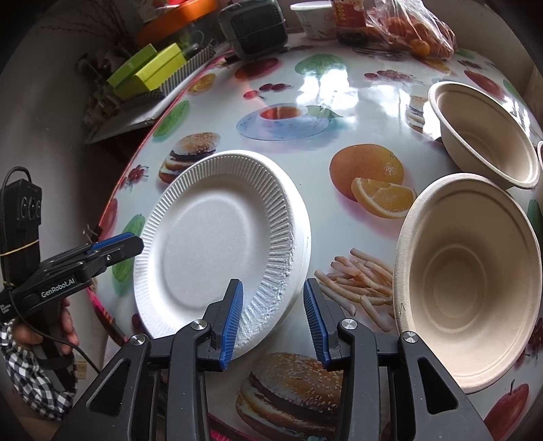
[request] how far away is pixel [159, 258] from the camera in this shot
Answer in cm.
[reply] 18.0cm
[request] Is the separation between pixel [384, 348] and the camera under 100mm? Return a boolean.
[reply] true
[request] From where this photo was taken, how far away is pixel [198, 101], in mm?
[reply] 299mm
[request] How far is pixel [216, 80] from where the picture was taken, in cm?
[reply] 31.8cm
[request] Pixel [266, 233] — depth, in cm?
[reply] 14.3cm
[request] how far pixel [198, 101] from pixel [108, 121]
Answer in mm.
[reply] 676mm
